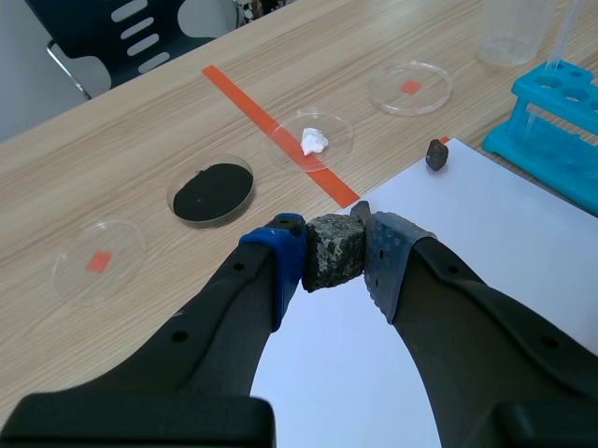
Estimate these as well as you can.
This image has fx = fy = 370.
### the depth at the rough grey-brown stone at (329, 260)? (Unit: centimetres) Tell me briefly.
Roughly 13.8 cm from the viewpoint.

### How far from the camera would you say pixel (357, 101) is? (Unit: centimetres) Tell me briefly.
42.7 cm from the camera.

### What is the distance between the camera and pixel (7, 115)? (Unit: centimetres) Tell me briefly.
Close to 90.3 cm.

### I want to know how far pixel (352, 322) is from the camera. (Unit: centimetres) Tell me briefly.
Around 27.5 cm.

### please estimate depth for pixel (18, 317)
(Unit: centimetres) Tell me briefly.
The depth is 32.4 cm.

### So how much further back is pixel (228, 205) than pixel (226, 372), then? (Unit: centimetres) Tell me briefly.
Estimated 27.2 cm.

